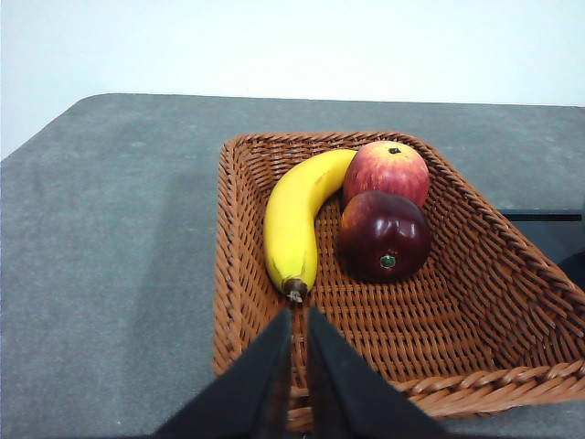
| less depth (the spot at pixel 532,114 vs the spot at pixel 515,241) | The spot at pixel 515,241. |
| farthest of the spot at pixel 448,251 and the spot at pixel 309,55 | The spot at pixel 309,55. |
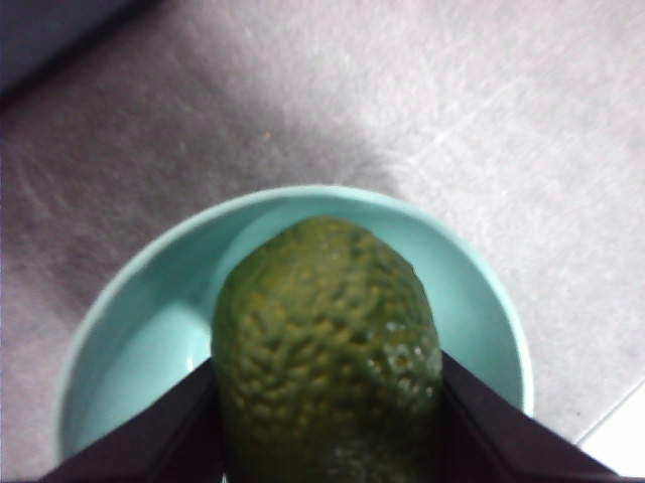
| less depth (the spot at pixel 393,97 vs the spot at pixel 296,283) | The spot at pixel 296,283. |
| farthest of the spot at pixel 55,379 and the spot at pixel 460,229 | The spot at pixel 460,229. |
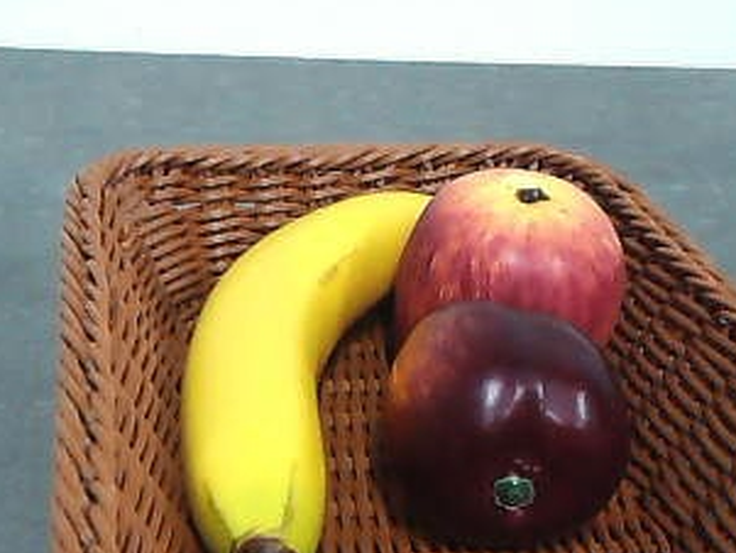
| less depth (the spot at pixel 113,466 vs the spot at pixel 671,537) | The spot at pixel 113,466. |
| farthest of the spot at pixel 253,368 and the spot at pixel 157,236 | The spot at pixel 157,236. |
